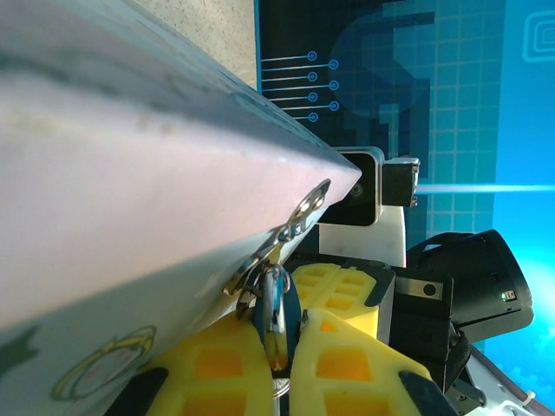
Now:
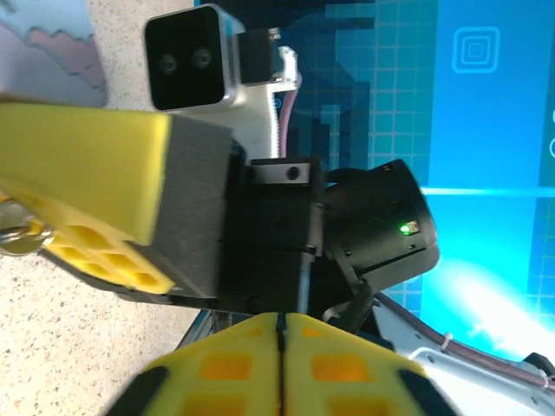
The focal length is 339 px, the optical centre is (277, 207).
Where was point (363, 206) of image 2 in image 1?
moved
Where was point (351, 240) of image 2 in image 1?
moved
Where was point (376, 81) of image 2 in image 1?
[437, 78]
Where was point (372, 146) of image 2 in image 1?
[433, 143]
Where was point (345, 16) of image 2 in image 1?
[403, 14]
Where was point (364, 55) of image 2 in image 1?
[424, 52]
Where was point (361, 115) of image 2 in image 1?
[421, 113]
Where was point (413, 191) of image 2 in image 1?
moved
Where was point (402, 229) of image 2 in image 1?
moved
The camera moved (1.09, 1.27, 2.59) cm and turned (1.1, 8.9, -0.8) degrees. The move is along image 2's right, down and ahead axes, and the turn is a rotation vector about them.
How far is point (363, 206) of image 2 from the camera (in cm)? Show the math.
Same point in image 1: it moved, so can't triangulate
Depth ≈ 19.3 cm
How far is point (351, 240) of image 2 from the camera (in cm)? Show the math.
Same point in image 1: it moved, so can't triangulate
Depth ≈ 19.3 cm
